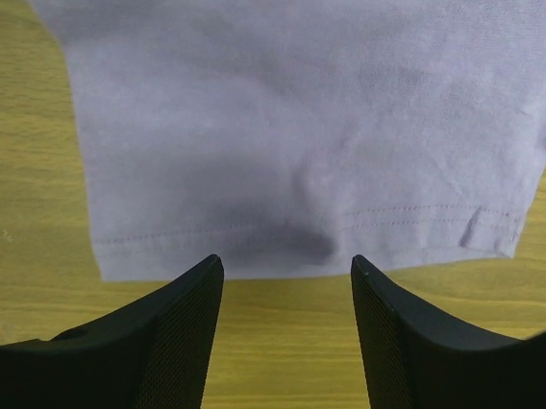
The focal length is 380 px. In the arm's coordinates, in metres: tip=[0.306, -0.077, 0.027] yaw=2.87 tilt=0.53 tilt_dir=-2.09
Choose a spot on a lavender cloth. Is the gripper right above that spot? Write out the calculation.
Lavender cloth: pixel (285, 131)
Where the gripper would land: (282, 242)
Error right in the image ≈ 0.002 m
Error up in the image ≈ 0.048 m
Image right, in the arm's axes = (cos(yaw), sin(yaw)) = (cos(2.87), sin(2.87)) = (-0.963, 0.268)
Image up, in the arm's axes = (-sin(yaw), cos(yaw)) = (-0.268, -0.963)
Move = error right × image right + error up × image up = 0.002 × (-0.963, 0.268) + 0.048 × (-0.268, -0.963) = (-0.015, -0.046) m
Goal = tip + move = (0.306, -0.077) + (-0.015, -0.046) = (0.291, -0.123) m
Length of the move = √((-0.015)² + (-0.046)²) = 0.048 m
Lined up (within 0.02 m)? 0.048 ≥ 0.02, so no
